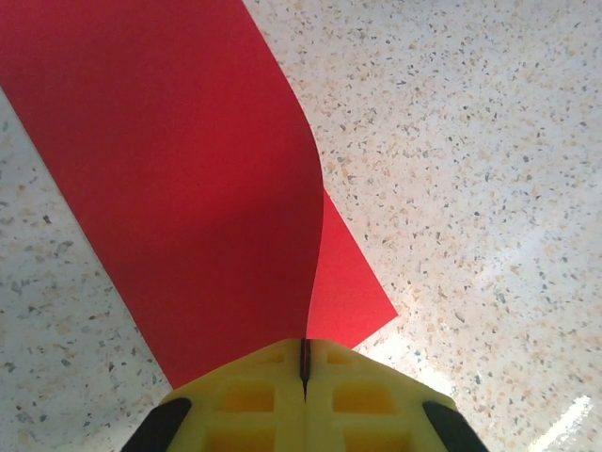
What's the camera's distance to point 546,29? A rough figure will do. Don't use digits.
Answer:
Twenty-two centimetres.
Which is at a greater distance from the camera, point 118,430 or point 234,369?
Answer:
Point 118,430.
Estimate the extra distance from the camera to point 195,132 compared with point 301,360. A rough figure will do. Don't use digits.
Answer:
Eight centimetres.
